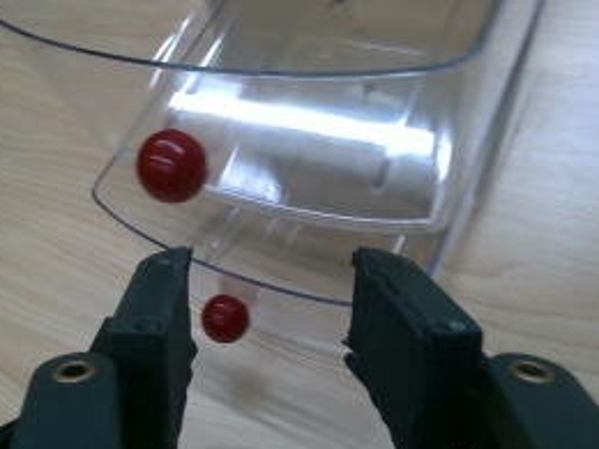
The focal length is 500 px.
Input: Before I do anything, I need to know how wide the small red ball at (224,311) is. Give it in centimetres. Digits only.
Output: 1.6
